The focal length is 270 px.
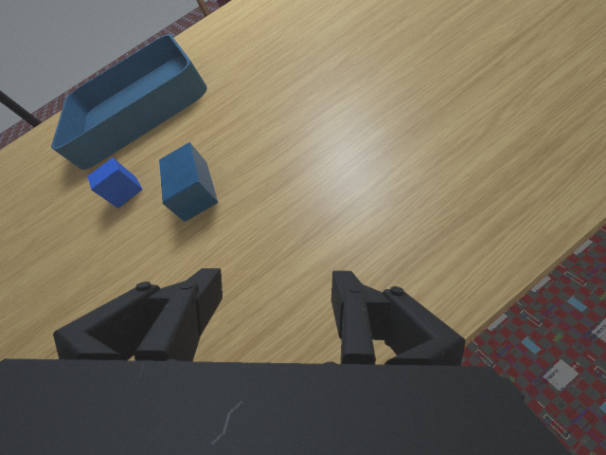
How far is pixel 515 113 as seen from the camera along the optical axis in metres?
0.233

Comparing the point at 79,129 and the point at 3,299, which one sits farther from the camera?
the point at 79,129

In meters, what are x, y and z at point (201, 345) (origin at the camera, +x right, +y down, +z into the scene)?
(-0.080, 0.093, 0.210)

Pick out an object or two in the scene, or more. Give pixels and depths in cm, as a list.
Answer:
- block (187, 183): 27.4 cm
- cube (114, 183): 34.0 cm
- tray (119, 94): 62.6 cm

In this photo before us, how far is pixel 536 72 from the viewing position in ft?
0.824

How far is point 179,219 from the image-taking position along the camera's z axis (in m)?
0.305

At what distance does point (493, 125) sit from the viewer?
234 mm

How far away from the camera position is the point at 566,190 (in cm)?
18.4

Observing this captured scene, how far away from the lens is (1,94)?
1.276 metres

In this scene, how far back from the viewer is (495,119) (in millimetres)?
236

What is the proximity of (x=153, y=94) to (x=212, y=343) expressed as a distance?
0.419 meters

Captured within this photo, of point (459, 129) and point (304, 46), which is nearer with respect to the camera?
point (459, 129)

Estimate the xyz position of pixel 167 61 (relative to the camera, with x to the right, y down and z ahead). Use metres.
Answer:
(-0.329, -0.402, 0.642)

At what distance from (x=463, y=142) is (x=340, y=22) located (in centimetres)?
36.0

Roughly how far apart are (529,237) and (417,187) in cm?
8.3

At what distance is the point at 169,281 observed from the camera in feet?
0.848

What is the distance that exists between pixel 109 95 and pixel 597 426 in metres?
1.262

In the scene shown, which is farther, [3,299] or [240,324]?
[3,299]
